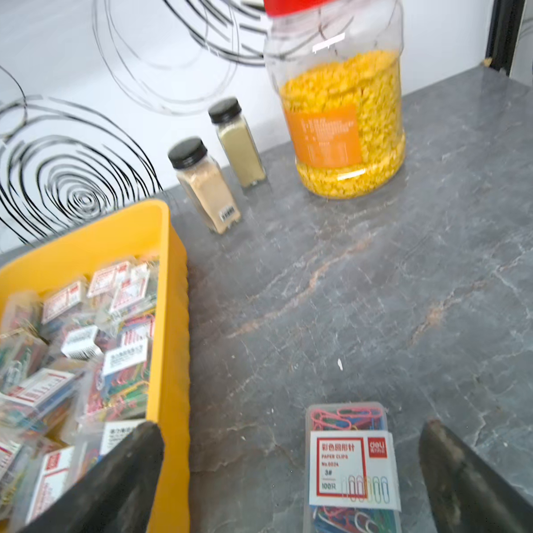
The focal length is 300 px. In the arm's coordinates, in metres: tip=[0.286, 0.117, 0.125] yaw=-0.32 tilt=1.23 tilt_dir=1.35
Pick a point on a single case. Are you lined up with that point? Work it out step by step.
Single case: pixel (352, 466)
Going straight down, the gripper lands at: (341, 491)
Gap right in the image ≈ 0.008 m
Gap up in the image ≈ 0.011 m
Image right, in the arm's axes = (cos(yaw), sin(yaw)) = (cos(-0.32), sin(-0.32)) = (0.949, -0.315)
Image up, in the arm's axes = (-sin(yaw), cos(yaw)) = (0.315, 0.949)
Move = gap right · image right + gap up · image up = 0.008 · (0.949, -0.315) + 0.011 · (0.315, 0.949) = (0.011, 0.008) m
Target = tip + move = (0.286, 0.117) + (0.011, 0.008) = (0.297, 0.125) m
Distance to move = √(0.011² + 0.008²) = 0.014 m
Lined up (within 0.02 m)? 0.014 < 0.02, so yes
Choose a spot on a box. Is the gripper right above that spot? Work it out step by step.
Box: pixel (176, 323)
Going straight down, the gripper lands at: (341, 491)
Gap right in the image ≈ -0.131 m
Gap up in the image ≈ 0.117 m
Image right, in the arm's axes = (cos(yaw), sin(yaw)) = (cos(-0.32), sin(-0.32)) = (0.949, -0.315)
Image up, in the arm's axes = (-sin(yaw), cos(yaw)) = (0.315, 0.949)
Move = gap right · image right + gap up · image up = -0.131 · (0.949, -0.315) + 0.117 · (0.315, 0.949) = (-0.087, 0.152) m
Target = tip + move = (0.286, 0.117) + (-0.087, 0.152) = (0.199, 0.269) m
Distance to move = √((-0.087)² + 0.152²) = 0.175 m
Lined up (within 0.02 m)? 0.175 ≥ 0.02, so no
